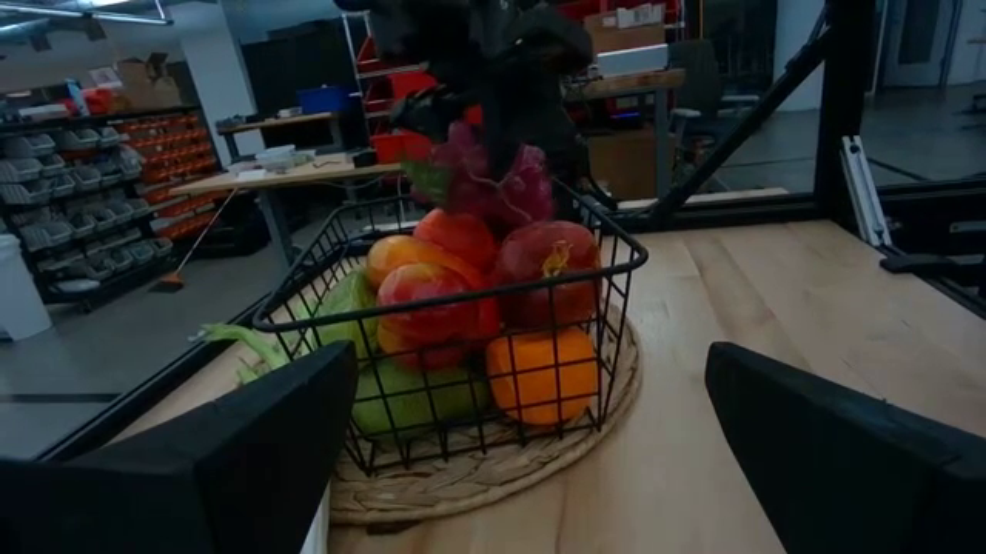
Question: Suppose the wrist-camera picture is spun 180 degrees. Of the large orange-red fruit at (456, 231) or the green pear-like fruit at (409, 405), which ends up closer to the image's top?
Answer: The green pear-like fruit

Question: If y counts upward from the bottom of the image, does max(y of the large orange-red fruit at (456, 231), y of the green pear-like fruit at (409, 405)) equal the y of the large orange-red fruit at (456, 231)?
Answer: Yes

